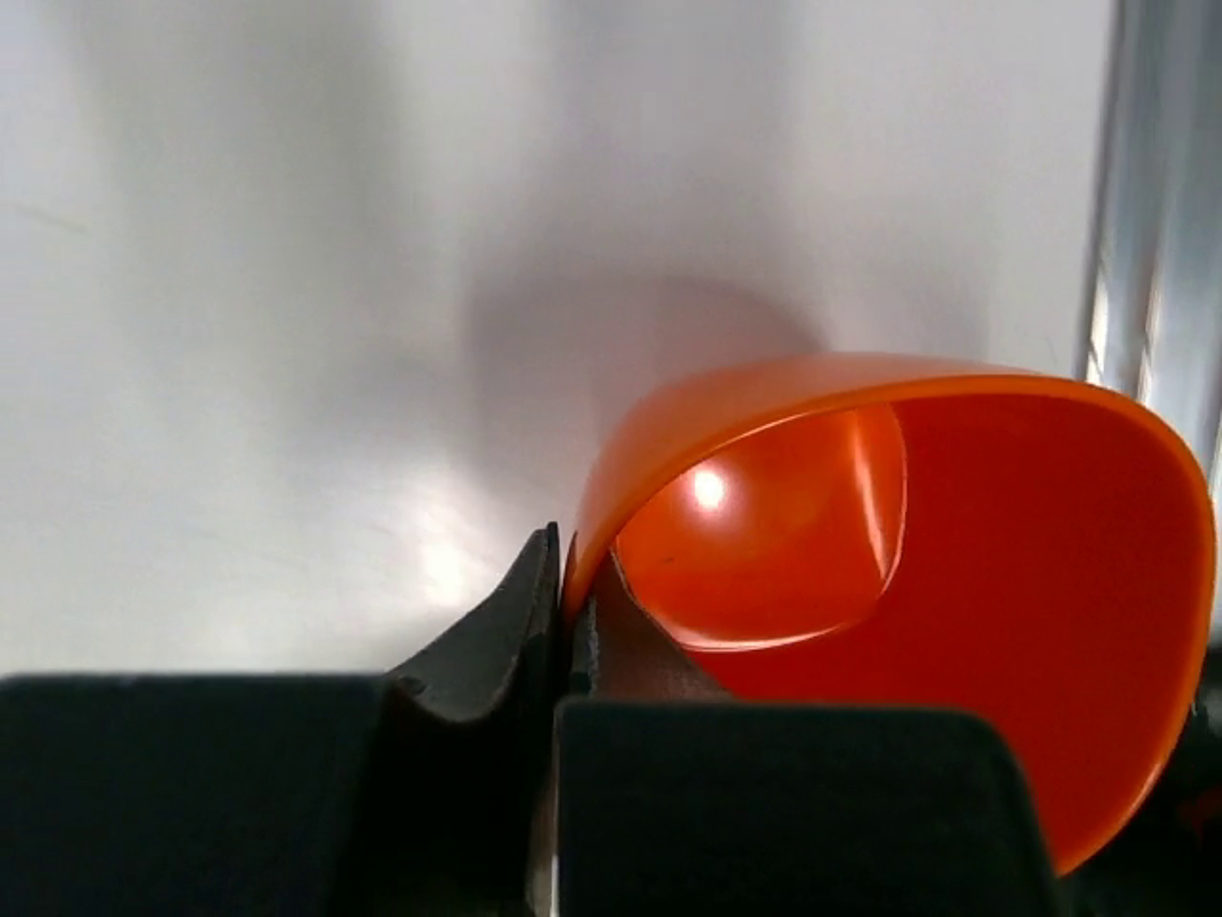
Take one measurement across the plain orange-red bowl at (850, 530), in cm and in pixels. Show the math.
True size ~ 13.1 cm
Edges: (646, 401), (1192, 687)
Size in the image = sqrt((1192 - 646)**2 + (687 - 401)**2) = 616 px
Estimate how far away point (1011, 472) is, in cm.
15.7
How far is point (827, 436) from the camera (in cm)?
18.8
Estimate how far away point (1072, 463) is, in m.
0.14
